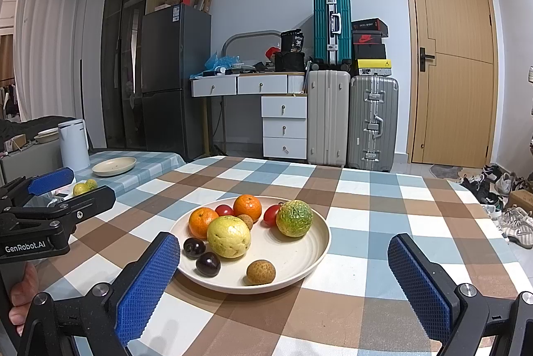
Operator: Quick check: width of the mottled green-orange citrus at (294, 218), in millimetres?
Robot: 47 mm
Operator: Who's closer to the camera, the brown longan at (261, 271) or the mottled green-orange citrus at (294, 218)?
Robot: the brown longan
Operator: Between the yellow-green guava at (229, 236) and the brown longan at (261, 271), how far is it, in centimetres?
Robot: 5.4 cm
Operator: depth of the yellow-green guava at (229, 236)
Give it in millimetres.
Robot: 261 mm
